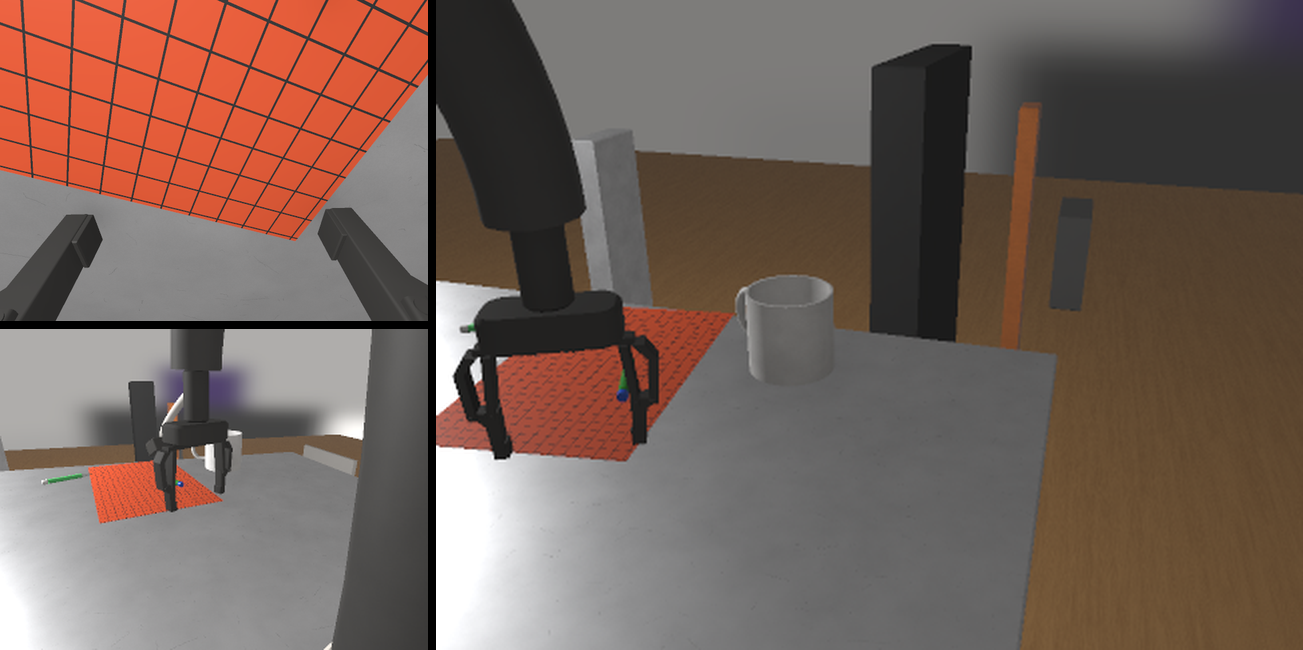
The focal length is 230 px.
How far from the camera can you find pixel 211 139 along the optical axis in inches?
3.53

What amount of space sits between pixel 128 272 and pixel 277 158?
10.9 centimetres

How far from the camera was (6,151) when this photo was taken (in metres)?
0.091

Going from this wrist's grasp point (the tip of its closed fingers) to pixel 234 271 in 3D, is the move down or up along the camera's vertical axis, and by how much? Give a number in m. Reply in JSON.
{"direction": "down", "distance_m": 0.037}

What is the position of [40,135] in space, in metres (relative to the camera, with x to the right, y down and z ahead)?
(-0.067, -0.010, 0.087)

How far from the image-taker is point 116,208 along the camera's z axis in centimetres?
10.8

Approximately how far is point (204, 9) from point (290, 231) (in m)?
0.105

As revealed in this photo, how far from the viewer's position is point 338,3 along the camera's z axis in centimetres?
6.8

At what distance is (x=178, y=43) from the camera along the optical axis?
2.84 inches

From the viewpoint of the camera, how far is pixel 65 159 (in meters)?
0.093

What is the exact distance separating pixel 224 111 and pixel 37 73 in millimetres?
65

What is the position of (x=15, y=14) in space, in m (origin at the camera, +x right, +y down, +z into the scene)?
(-0.059, -0.043, 0.067)

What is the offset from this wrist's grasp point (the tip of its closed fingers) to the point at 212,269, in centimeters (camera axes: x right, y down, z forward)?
(0.0, 3.5, 3.0)

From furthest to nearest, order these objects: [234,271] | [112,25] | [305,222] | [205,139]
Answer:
[234,271]
[305,222]
[205,139]
[112,25]

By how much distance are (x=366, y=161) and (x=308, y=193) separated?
2.7 cm

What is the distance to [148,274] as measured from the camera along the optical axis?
0.135m

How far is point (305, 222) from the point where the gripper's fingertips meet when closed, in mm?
49

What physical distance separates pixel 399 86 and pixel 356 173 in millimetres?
38

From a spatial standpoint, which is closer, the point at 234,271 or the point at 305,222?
the point at 305,222

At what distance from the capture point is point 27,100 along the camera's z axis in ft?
0.264

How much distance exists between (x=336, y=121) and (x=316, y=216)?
51 mm

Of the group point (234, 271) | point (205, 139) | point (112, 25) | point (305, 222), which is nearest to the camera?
point (112, 25)

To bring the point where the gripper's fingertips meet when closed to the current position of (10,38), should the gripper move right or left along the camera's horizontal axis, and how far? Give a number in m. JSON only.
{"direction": "left", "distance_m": 0.062}

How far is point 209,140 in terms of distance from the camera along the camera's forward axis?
0.295 ft

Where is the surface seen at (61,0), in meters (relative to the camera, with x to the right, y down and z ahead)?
(-0.044, -0.046, 0.066)
